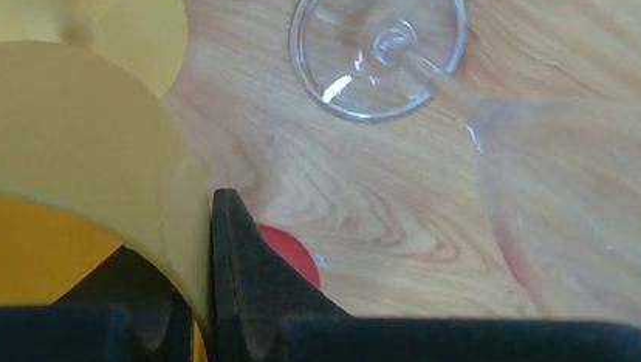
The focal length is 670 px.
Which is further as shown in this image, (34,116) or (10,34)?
(10,34)

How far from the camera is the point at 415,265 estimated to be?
1.019 feet

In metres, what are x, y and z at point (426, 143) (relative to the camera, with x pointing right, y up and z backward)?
(0.042, 0.016, -0.283)

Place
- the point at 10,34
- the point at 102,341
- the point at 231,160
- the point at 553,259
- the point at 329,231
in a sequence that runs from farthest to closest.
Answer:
the point at 553,259 → the point at 329,231 → the point at 231,160 → the point at 10,34 → the point at 102,341

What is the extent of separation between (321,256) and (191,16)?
12.0 cm

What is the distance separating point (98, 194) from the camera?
3.29 inches

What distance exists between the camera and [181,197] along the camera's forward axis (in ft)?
0.34

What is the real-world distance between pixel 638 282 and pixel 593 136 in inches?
3.46

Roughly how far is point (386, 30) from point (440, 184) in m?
0.07

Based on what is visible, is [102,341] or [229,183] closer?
[102,341]

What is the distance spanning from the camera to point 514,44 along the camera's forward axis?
27.2cm

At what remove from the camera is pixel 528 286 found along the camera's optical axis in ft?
1.09

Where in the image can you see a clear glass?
[383,31]

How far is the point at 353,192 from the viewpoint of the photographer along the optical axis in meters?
0.28

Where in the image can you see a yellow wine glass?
(5, 184)

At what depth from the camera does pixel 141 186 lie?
94mm

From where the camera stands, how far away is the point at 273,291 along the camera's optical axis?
8.9 centimetres

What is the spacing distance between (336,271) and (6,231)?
0.604ft

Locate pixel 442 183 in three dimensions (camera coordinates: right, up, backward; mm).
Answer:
(49, 0, -294)
